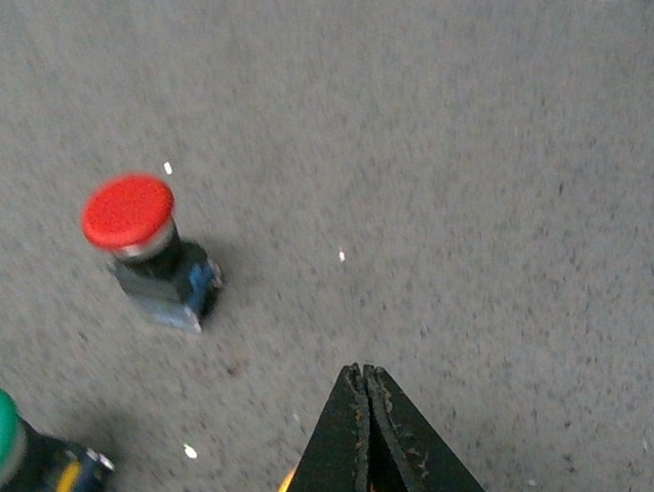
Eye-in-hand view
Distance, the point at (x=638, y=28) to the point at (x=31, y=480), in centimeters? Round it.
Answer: A straight line from the point at (x=638, y=28) to the point at (x=31, y=480) would be 44 centimeters long.
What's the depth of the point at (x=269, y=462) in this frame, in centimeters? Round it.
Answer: The point at (x=269, y=462) sits 23 centimeters from the camera.
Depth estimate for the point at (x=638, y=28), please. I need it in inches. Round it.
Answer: The z-distance from the camera to the point at (x=638, y=28) is 15 inches.
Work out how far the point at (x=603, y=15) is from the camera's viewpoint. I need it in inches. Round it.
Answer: The point at (x=603, y=15) is at a depth of 16 inches.
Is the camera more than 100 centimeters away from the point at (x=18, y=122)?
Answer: No.
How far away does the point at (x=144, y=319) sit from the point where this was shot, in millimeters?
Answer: In this image, the depth of the point at (x=144, y=319) is roughly 281 millimeters.
